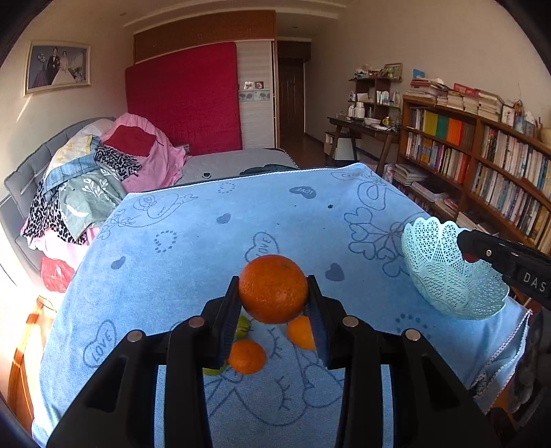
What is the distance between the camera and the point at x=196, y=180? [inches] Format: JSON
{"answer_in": 61.6}
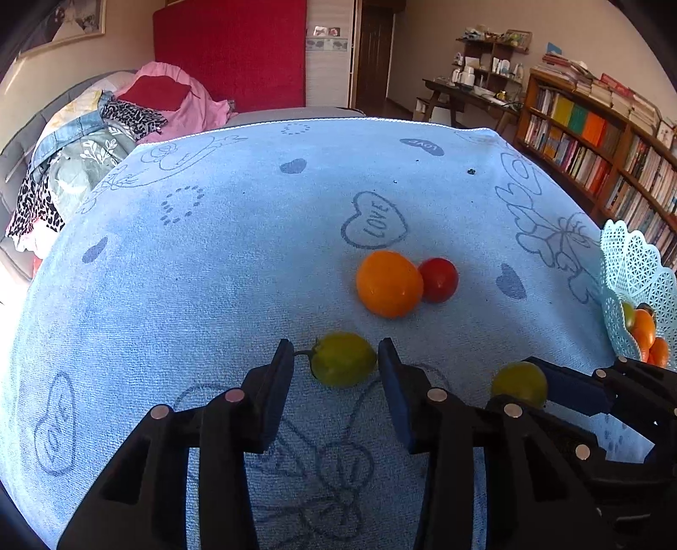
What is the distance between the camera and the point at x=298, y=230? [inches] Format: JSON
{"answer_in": 7.9}
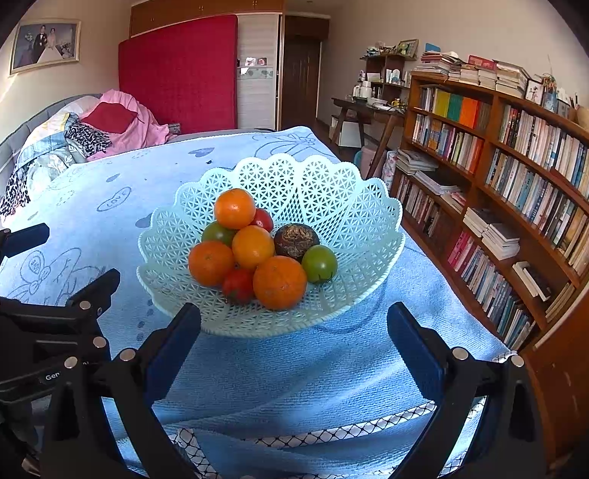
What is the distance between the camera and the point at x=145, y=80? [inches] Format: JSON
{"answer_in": 84.9}
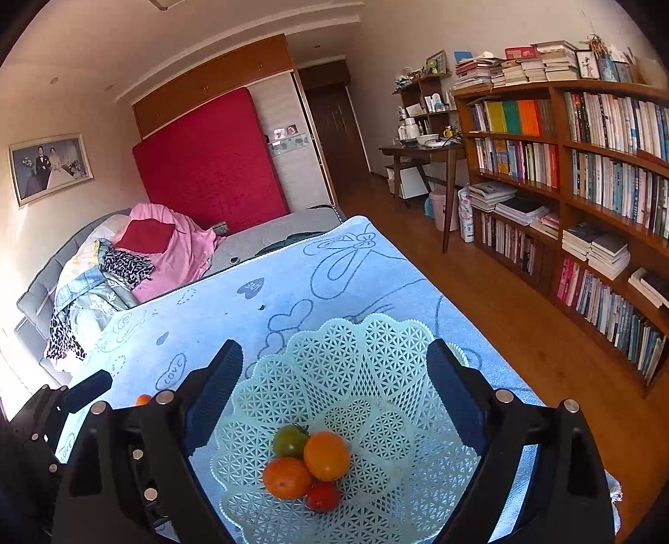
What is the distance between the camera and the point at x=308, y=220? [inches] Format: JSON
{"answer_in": 80.7}
